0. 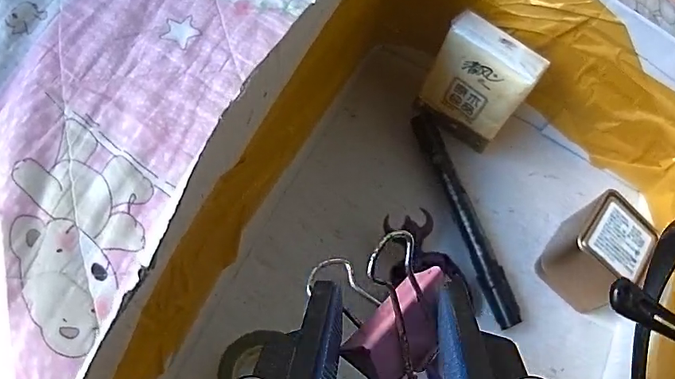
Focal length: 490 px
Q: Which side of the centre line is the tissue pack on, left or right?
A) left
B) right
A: B
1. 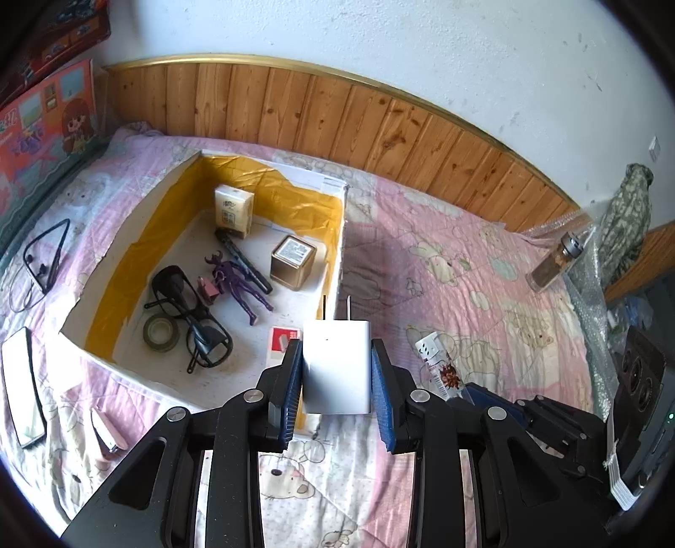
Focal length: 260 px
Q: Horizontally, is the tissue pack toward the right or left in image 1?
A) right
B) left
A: B
